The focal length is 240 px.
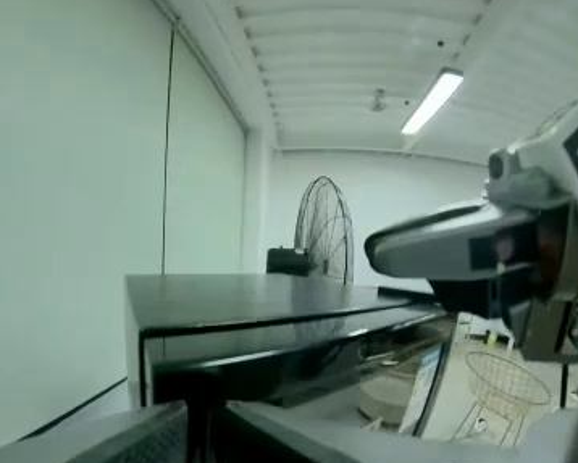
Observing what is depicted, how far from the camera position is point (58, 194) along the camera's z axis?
1.839 feet

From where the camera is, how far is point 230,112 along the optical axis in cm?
247.3

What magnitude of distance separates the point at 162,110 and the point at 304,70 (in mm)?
1812

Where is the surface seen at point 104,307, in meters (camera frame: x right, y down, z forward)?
(-0.710, 0.284, 0.734)

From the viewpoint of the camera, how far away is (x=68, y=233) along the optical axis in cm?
59.3

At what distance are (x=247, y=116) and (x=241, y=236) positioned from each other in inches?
55.59

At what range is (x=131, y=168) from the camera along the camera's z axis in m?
0.946

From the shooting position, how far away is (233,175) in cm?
256.5

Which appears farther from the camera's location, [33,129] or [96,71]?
[96,71]

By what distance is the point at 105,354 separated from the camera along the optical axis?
0.713 m

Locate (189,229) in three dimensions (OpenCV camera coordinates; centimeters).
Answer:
(-64.3, -2.6, 152.8)

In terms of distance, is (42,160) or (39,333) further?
(42,160)

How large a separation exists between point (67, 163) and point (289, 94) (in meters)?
2.776

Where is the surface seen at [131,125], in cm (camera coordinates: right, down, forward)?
(-66.8, -52.5, 94.1)

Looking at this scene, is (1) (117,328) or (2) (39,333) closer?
(2) (39,333)

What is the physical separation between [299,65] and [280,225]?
221.5 cm

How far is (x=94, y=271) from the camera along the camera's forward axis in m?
0.700

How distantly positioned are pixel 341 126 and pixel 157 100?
2982 millimetres

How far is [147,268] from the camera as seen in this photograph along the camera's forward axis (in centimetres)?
104.5

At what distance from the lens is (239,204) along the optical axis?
284.7 cm

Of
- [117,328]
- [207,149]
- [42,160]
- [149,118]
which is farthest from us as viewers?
[207,149]

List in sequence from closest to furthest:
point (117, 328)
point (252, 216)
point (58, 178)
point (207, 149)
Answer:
1. point (58, 178)
2. point (117, 328)
3. point (207, 149)
4. point (252, 216)

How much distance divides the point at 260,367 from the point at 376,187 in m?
4.075
